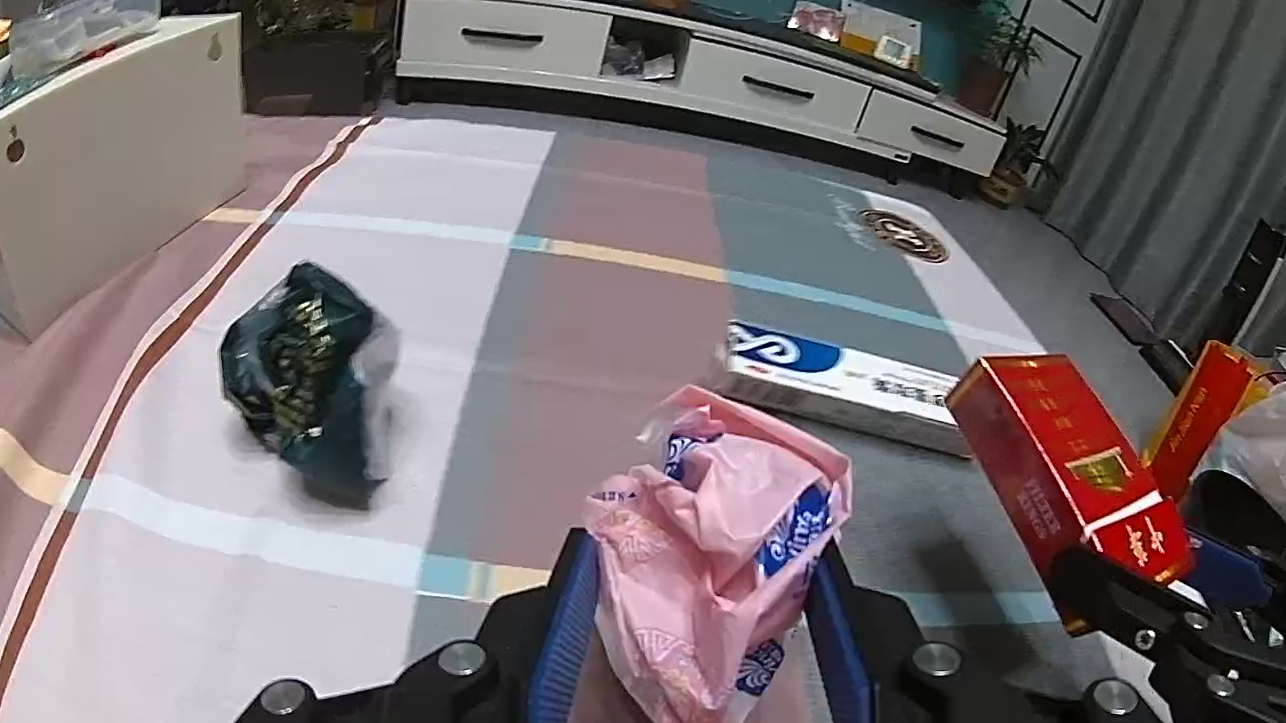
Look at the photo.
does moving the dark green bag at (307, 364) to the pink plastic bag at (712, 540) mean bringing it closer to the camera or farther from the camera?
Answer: closer
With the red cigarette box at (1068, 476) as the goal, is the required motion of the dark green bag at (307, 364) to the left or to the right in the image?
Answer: right
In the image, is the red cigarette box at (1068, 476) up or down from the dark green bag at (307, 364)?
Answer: down
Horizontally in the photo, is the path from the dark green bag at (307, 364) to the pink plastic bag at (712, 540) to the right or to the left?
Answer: right
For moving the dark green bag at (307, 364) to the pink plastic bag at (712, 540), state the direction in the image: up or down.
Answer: down
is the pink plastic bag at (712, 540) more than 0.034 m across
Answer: Yep
